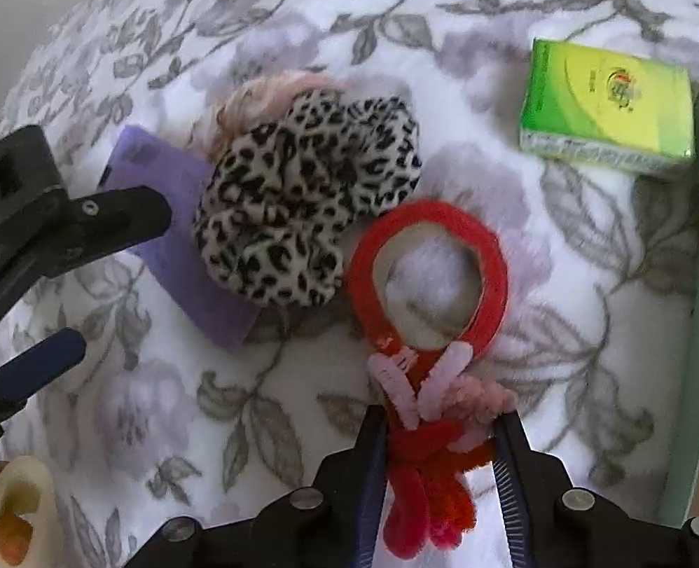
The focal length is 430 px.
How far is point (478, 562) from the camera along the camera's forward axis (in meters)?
0.12

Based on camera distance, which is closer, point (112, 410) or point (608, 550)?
point (608, 550)

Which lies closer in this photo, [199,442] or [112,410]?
[199,442]

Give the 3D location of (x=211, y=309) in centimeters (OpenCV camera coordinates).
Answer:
(-5.2, 0.9, 15.5)

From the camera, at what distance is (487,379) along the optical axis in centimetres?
13.3

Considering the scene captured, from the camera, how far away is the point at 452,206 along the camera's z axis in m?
0.14

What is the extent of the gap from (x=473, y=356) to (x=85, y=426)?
209 millimetres

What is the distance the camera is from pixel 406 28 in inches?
7.38

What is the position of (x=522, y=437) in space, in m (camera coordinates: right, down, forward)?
(0.040, 0.037, 0.092)

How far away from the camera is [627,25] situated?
0.480 ft

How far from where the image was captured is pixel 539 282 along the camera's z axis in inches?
5.32

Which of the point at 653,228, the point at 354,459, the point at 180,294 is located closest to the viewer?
the point at 354,459

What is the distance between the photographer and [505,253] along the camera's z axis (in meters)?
0.14

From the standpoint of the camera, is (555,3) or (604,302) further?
(555,3)

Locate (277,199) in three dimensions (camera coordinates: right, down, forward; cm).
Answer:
(-2.5, -2.8, 14.4)

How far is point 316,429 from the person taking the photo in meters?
0.15

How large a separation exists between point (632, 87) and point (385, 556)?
0.618 ft

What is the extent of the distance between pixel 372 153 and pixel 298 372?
83 millimetres

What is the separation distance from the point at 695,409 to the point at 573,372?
0.04m

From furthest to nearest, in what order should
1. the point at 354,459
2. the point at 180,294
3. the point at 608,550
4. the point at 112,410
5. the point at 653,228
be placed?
the point at 112,410 → the point at 180,294 → the point at 653,228 → the point at 354,459 → the point at 608,550

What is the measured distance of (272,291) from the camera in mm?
131

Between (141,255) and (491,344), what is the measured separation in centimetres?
14.4
